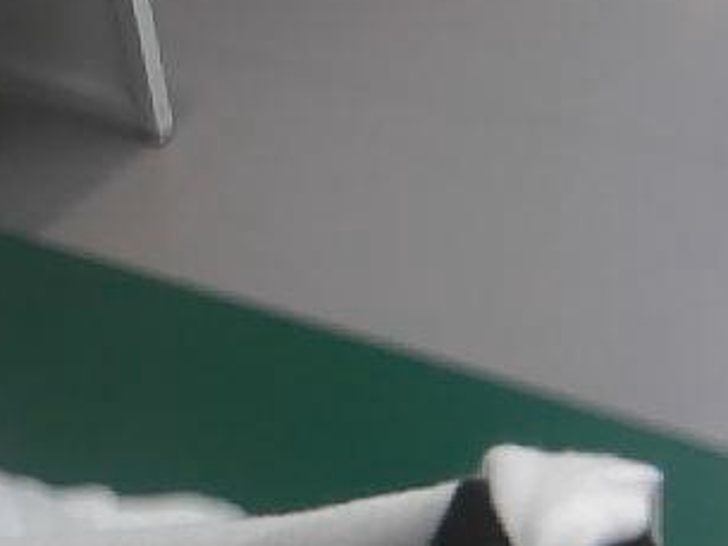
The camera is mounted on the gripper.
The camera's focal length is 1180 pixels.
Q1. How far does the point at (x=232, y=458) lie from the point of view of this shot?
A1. 32.4 in.

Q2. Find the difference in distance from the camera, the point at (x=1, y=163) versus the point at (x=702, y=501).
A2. 57.2 in.

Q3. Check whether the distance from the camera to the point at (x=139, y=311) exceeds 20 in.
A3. Yes.

